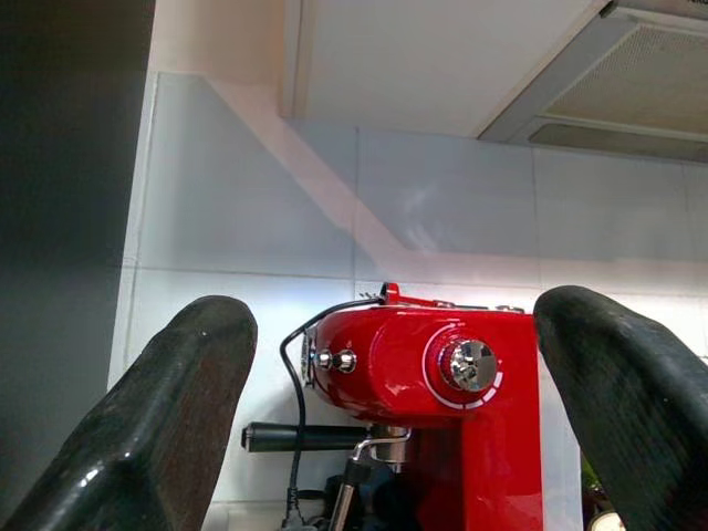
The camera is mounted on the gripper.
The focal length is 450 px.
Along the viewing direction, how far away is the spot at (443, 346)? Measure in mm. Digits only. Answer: 393
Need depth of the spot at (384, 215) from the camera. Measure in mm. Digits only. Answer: 676
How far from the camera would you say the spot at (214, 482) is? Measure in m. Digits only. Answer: 0.079
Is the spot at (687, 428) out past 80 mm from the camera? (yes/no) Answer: no
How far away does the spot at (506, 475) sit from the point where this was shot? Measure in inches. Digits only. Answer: 15.5
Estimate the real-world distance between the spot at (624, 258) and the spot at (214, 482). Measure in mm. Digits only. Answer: 842
